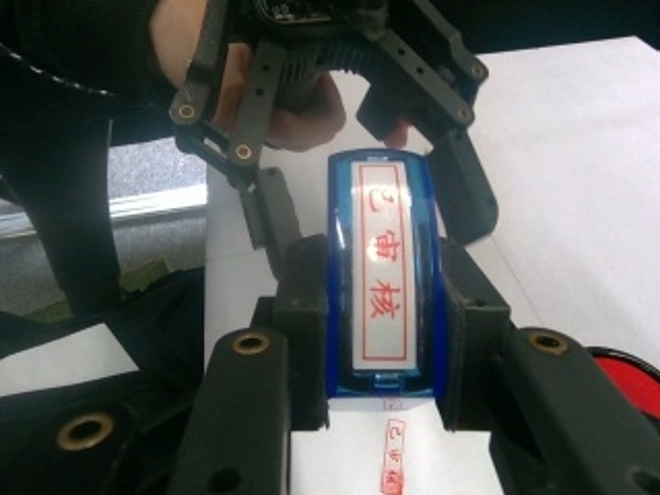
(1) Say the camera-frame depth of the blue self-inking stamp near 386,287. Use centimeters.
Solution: approximately 8.7 centimeters
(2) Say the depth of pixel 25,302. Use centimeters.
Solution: approximately 112.2 centimeters
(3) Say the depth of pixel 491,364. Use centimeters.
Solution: approximately 7.7 centimeters
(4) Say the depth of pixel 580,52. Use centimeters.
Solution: approximately 49.0 centimeters
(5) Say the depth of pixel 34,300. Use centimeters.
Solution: approximately 112.4 centimeters
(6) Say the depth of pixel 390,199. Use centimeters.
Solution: approximately 9.4 centimeters
